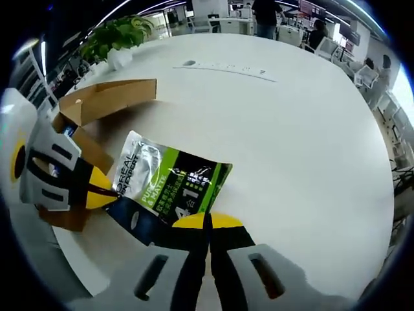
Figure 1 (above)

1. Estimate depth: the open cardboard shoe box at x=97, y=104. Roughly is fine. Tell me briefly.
About 12 centimeters.
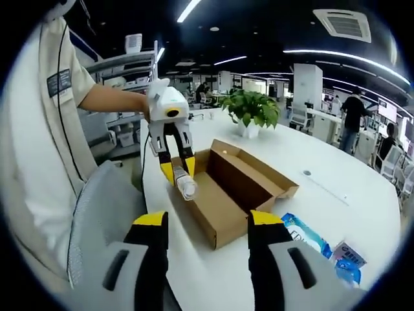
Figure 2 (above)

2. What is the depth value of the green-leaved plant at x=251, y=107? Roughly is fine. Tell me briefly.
That's 70 centimeters.
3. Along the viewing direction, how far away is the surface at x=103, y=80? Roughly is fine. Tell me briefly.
Somewhere near 261 centimeters.
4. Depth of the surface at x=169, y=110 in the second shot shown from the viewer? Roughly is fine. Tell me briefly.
That's 22 centimeters.
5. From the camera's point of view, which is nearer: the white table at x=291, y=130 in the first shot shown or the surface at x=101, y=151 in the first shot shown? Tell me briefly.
The surface at x=101, y=151 in the first shot shown is closer to the camera.
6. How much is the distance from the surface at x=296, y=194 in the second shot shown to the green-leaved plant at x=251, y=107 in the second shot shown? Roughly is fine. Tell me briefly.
Roughly 52 centimeters.
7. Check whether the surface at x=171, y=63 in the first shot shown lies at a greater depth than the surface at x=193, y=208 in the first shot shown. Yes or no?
yes
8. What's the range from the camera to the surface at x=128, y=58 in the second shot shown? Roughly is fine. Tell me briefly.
The camera is 164 centimeters from the surface at x=128, y=58 in the second shot shown.
